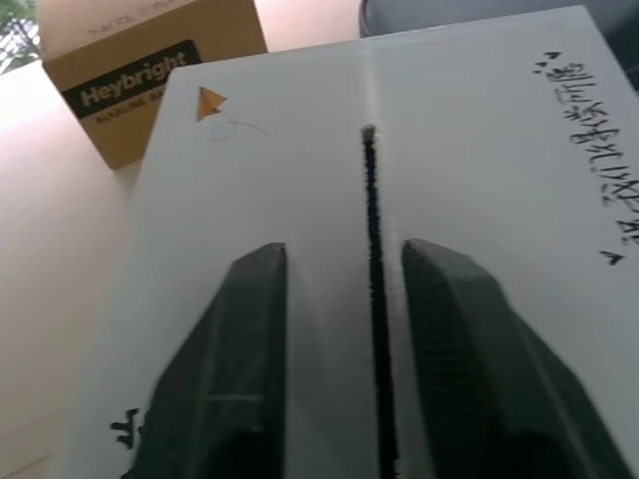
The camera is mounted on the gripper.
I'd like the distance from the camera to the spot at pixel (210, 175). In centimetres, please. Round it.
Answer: roughly 14 centimeters
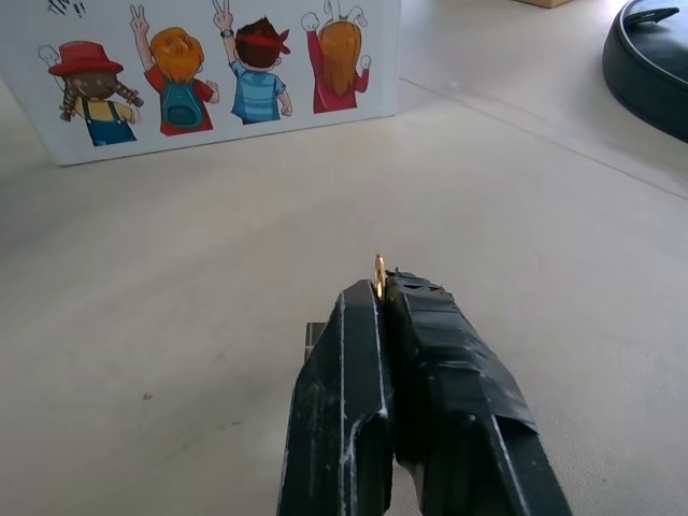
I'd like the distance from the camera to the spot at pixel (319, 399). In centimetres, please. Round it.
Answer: roughly 6 centimeters
